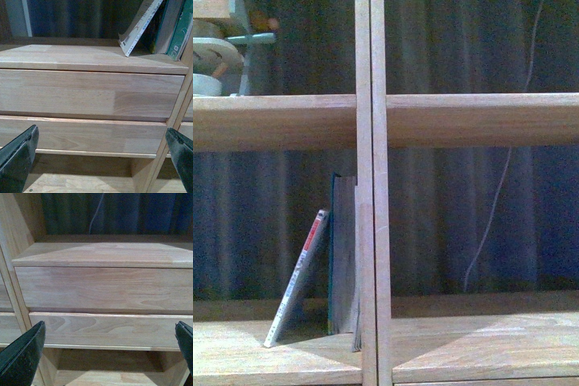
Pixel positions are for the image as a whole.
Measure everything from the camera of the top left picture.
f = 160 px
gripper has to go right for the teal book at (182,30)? yep
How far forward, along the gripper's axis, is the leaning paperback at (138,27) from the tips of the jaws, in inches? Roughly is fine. 15in
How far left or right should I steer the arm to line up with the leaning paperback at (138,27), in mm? right by 129mm
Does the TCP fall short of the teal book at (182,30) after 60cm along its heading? nope
